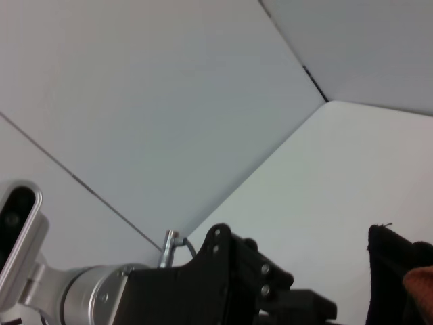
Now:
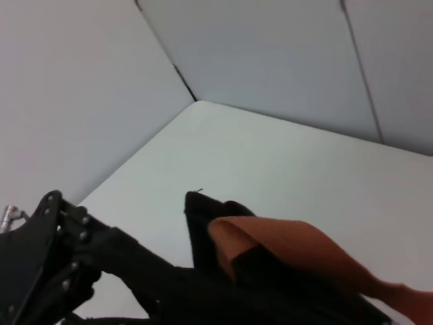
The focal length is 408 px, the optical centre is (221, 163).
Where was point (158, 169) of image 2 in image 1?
[293, 178]
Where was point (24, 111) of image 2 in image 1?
[162, 125]
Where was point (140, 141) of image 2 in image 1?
[269, 148]
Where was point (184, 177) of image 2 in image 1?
[323, 188]
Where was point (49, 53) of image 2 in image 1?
[182, 67]
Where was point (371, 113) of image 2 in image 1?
out of view
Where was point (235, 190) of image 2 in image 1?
[390, 204]
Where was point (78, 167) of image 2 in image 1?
[211, 177]
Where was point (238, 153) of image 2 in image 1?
[388, 159]
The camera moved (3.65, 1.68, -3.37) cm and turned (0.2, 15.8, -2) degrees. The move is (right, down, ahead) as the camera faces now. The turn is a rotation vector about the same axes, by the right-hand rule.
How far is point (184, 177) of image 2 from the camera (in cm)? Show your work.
In image 1: (323, 188)
Lens distortion: small
Without the rotation = (323, 188) rotated by (-0.2, -15.8, 2) degrees = (208, 190)
Parallax in x = 208 - 184 = 24 px
Pixels from centre = 208 - 221 = -13 px
Depth = (focal length * move right - pixels from centre * move ahead) / parallax = (408 * 3.65 - (-13) * (-3.37)) / 24 = (1489.2 - 43.81) / 24 = 1445.39 / 24 = 60.2 cm
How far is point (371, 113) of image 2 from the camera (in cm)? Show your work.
In image 1: out of view, so can't triangulate
Depth ~ 48.7 cm
